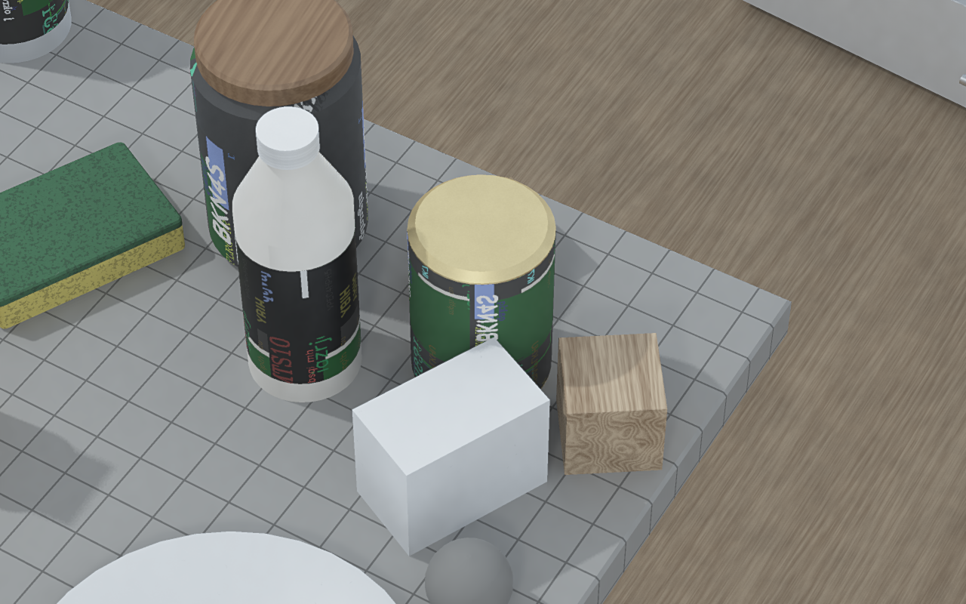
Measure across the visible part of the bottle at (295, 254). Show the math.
Real span ≈ 5.9 cm
Edge pixels: (237, 258), (356, 250)
Apparent span = √((356 − 237)² + (258 − 250)²) = 119 px
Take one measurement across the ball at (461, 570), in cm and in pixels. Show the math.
Real span ≈ 4.0 cm
Edge pixels: (426, 570), (511, 570)
Apparent span = 511 − 426 = 85 px
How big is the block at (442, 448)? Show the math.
Real span ≈ 11.0 cm
Edge pixels: (359, 494), (544, 394)
Apparent span = √((544 − 359)² + (494 − 394)²) = 210 px
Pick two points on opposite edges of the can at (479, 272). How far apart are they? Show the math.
Real span ≈ 8.6 cm
Edge pixels: (477, 345), (483, 175)
Apparent span = √((483 − 477)² + (345 − 175)²) = 170 px
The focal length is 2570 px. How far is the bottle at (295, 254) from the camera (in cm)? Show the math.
Depth = focal length × real span ÷ apparent span = 2570 × 5.9 ÷ 119 = 127.4 cm
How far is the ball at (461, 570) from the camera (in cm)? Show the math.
Depth = focal length × real span ÷ apparent span = 2570 × 4.0 ÷ 85 = 120.9 cm
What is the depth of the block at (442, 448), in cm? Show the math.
Depth = focal length × real span ÷ apparent span = 2570 × 11.0 ÷ 210 = 134.6 cm
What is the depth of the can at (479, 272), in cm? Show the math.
Depth = focal length × real span ÷ apparent span = 2570 × 8.6 ÷ 170 = 130.0 cm
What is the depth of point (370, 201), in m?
1.436
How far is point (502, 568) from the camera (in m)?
1.227
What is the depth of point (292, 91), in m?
1.292
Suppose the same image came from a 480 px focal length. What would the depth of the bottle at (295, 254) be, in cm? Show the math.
Depth = focal length × real span ÷ apparent span = 480 × 5.9 ÷ 119 = 23.8 cm
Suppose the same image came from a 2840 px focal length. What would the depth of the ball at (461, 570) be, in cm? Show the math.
Depth = focal length × real span ÷ apparent span = 2840 × 4.0 ÷ 85 = 133.6 cm
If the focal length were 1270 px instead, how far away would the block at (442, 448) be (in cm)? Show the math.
Depth = focal length × real span ÷ apparent span = 1270 × 11.0 ÷ 210 = 66.5 cm
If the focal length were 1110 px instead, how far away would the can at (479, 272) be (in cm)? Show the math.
Depth = focal length × real span ÷ apparent span = 1110 × 8.6 ÷ 170 = 56.2 cm
